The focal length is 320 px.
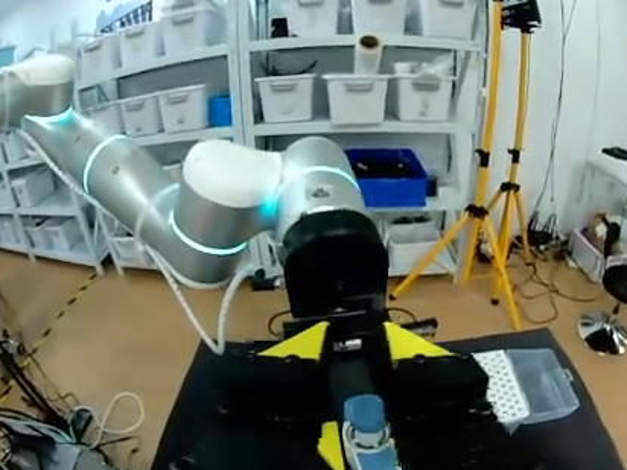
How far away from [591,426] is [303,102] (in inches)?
61.78

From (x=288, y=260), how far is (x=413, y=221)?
189.3 centimetres

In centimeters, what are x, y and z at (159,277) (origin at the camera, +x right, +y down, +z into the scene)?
(-109.4, 31.1, 207.2)

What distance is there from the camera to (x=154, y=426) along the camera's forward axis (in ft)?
3.583

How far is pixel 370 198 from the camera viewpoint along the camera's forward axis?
5.074ft

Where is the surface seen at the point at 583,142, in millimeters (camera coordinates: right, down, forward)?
(2040, -682, 1730)

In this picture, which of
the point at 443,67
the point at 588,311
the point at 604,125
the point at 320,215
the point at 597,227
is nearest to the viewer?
the point at 320,215

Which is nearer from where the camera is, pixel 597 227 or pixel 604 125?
pixel 597 227

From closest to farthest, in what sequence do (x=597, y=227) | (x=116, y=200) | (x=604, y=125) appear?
(x=116, y=200) → (x=597, y=227) → (x=604, y=125)

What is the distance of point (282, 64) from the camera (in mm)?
1710

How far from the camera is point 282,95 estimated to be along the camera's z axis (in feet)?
4.678

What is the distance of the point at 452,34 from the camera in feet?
3.891

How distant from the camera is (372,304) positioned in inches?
8.19

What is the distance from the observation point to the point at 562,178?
74.74 inches

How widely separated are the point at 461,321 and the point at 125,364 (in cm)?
182.2

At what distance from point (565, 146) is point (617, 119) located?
64.4 centimetres

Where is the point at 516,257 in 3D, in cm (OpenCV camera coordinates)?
(144.9, 19.1, 198.1)

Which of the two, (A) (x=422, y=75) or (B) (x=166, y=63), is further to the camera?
(B) (x=166, y=63)

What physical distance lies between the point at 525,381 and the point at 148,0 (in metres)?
2.735

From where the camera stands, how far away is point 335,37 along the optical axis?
49.25 inches

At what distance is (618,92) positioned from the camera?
4.806ft

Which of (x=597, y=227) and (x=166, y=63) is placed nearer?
(x=166, y=63)

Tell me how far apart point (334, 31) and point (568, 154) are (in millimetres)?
1931
